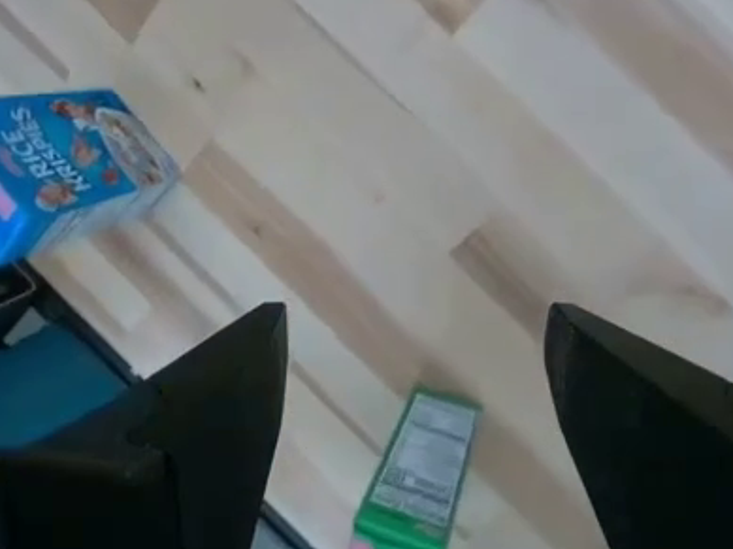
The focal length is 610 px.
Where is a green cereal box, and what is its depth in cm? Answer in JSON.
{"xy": [411, 502], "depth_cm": 29.0}
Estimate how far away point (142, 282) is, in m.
0.423
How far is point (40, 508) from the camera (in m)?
0.038
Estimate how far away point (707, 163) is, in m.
0.295
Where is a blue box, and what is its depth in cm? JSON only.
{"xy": [38, 166], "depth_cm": 30.2}
